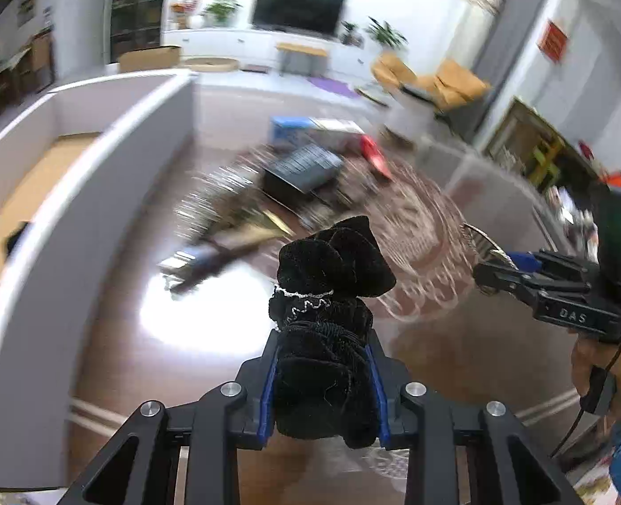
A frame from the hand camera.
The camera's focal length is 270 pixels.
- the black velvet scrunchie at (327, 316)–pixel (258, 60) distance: 3.003 m.
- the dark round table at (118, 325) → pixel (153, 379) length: 0.058 m.
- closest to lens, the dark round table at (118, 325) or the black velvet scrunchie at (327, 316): The black velvet scrunchie.
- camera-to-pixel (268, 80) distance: 2.048 m.
